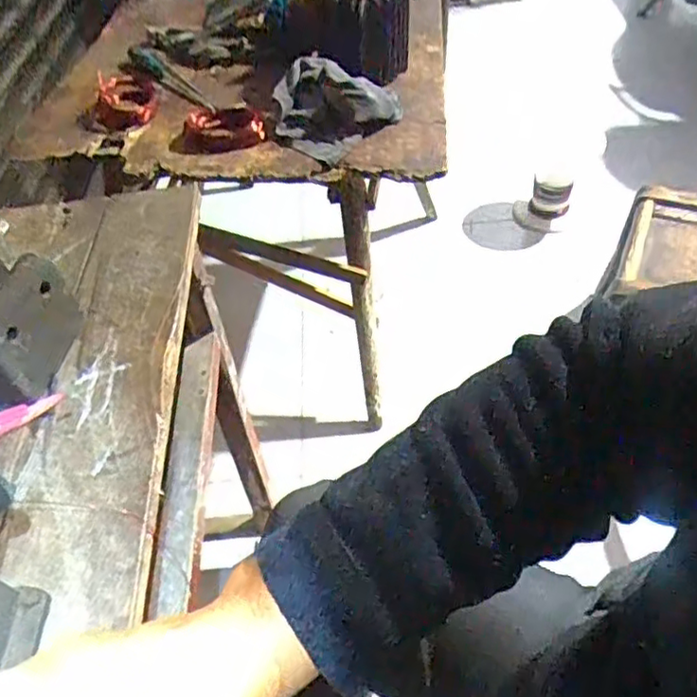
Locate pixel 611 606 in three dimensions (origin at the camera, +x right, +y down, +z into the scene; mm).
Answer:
(135, 132, 331)

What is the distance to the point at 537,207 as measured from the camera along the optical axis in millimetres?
1746

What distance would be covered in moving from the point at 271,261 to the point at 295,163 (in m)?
0.301

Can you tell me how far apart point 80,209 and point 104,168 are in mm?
387

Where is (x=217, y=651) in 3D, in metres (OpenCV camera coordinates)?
(-0.057, 0.132, 0.282)

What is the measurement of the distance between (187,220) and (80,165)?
0.504 meters

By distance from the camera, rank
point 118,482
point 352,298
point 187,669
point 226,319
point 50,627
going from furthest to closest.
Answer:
point 226,319 → point 352,298 → point 118,482 → point 50,627 → point 187,669

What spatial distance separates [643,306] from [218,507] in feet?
3.535

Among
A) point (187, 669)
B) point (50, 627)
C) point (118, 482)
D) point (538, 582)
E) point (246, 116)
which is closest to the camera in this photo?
point (187, 669)

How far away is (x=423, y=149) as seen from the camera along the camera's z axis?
0.966m

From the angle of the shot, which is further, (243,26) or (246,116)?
(243,26)

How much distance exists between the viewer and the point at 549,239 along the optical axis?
177.0cm

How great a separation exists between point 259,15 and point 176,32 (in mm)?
185

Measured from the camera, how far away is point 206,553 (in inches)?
45.59

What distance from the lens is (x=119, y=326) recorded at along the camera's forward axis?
1.864ft

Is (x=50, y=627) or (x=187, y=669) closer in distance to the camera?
(x=187, y=669)

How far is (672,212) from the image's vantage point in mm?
1274

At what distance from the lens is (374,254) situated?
2004 millimetres

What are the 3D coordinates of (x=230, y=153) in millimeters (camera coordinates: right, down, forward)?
(-187, -309, 1029)

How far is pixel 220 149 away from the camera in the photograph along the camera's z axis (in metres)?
1.041

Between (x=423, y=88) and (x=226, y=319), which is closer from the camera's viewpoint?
(x=423, y=88)

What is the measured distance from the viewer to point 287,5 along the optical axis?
1.174 meters

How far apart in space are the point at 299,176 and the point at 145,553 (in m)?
0.661
